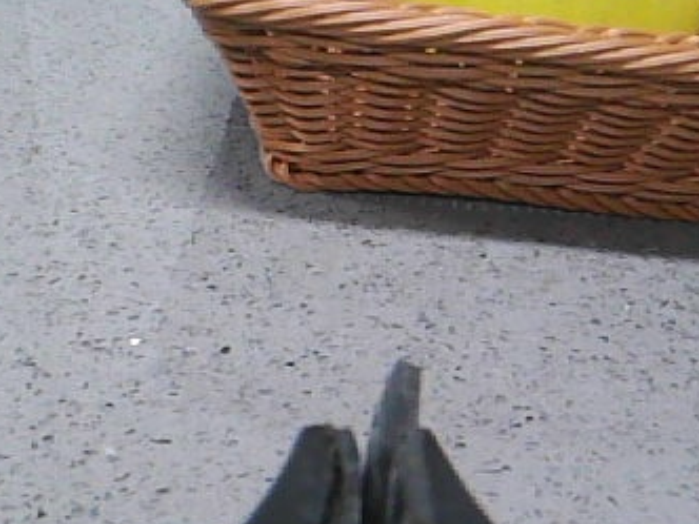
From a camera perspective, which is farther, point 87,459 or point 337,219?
point 337,219

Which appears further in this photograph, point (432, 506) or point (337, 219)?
point (337, 219)

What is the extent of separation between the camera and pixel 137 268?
0.890 feet

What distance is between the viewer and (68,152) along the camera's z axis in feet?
1.068

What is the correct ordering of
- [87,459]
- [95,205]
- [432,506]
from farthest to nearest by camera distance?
[95,205], [87,459], [432,506]

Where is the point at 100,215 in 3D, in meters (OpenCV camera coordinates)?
(-0.070, -0.013, 0.293)

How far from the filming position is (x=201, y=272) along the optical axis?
27.2 centimetres

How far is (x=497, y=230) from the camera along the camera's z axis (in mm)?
309

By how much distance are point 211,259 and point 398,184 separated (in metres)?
0.068

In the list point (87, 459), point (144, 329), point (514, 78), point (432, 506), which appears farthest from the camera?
point (514, 78)

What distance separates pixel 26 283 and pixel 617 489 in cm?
15.0

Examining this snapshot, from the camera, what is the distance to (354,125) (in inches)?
11.57

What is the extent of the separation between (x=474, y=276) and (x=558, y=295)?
0.023 metres

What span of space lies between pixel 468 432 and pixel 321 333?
0.156 ft

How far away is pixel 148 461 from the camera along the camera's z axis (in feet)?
0.686

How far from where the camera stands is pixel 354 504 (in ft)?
0.356

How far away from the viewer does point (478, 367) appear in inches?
9.71

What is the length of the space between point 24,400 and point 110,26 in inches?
9.76

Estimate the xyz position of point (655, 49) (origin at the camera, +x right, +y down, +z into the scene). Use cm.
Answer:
(7.8, -5.4, 26.2)

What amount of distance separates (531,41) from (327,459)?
17.8 cm

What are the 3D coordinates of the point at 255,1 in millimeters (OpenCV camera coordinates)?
(-23, -65, 259)

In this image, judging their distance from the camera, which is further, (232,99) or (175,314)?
(232,99)

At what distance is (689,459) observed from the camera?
0.225 m
